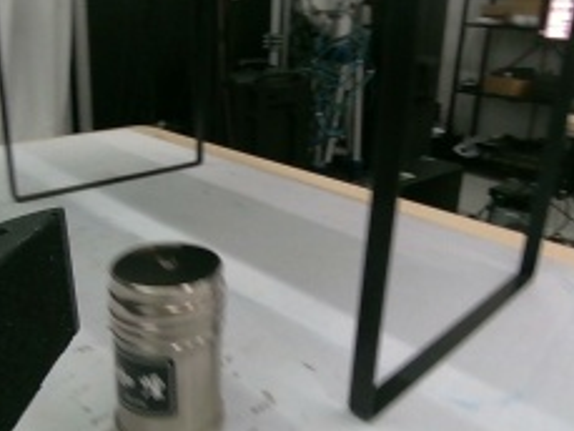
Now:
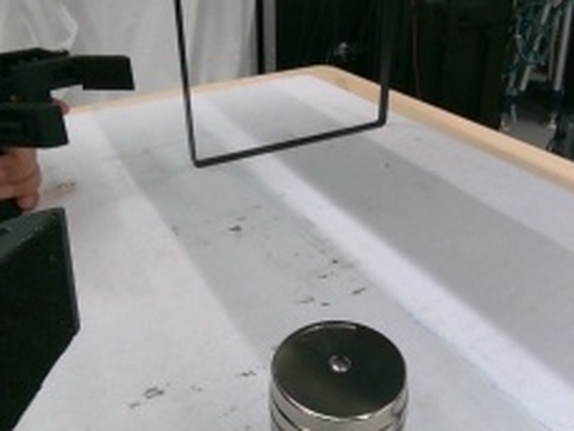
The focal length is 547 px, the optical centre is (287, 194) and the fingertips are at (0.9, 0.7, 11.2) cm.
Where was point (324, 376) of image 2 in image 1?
[156, 270]
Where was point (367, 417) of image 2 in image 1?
[191, 290]
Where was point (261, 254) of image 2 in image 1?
[90, 262]
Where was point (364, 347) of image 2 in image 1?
[188, 253]
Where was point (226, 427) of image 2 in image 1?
[66, 389]
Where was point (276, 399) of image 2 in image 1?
[114, 294]
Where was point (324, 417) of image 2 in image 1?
[157, 292]
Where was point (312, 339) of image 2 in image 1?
[143, 253]
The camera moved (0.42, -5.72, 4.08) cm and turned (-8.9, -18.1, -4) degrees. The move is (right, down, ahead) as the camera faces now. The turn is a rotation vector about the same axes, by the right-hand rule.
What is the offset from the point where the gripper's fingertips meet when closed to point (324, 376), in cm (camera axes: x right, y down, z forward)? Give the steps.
Same point in image 1: (156, 270)
Lens distortion: small
With the camera's turn undone = (156, 270) rotated by (8.9, 18.1, 4) degrees = (330, 180)
Parallax in y = 180 - 376 = -196 px
Pixels from centre = 180 - 194 = -14 px
Depth = (focal length * move down - pixels from centre * move ahead) / parallax = (547 * (-5.72) - (-14) * 4.08) / (-196) = (-3128.84 - (-57.12)) / (-196) = -3071.72 / (-196) = 15.7 cm
Right of the camera = (x - centre x) * depth / focal length = (324 - 287) * 15.7 / 547 = 1.1 cm
Down from the camera = (y - centre y) * depth / focal length = (376 - 194) * 15.7 / 547 = 5.2 cm
From the fingertips = (right, down, depth) - fingertips = (1.1, 5.2, 15.7) - (0.9, 0.7, 11.2) = (0.2, 4.5, 4.5) cm
Would closing now pinch that exact spot? no
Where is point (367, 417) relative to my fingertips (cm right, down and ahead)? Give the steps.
Same point in image 1: (191, 290)
Lens distortion: small
With the camera's turn undone = (191, 290) rotated by (8.9, 18.1, 4) degrees = (362, 202)
Parallax in y = 202 - 417 = -215 px
Pixels from centre = 202 - 194 = 8 px
Depth = (focal length * move down - pixels from centre * move ahead) / parallax = (547 * (-5.72) - 8 * 4.08) / (-215) = (-3128.84 - 32.64) / (-215) = -3161.48 / (-215) = 14.7 cm
Right of the camera = (x - centre x) * depth / focal length = (367 - 287) * 14.7 / 547 = 2.1 cm
Down from the camera = (y - centre y) * depth / focal length = (417 - 194) * 14.7 / 547 = 6.0 cm
From the fingertips = (right, down, depth) - fingertips = (2.1, 6.0, 14.7) - (0.9, 0.7, 11.2) = (1.2, 5.3, 3.5) cm
Would closing now pinch that exact spot? no
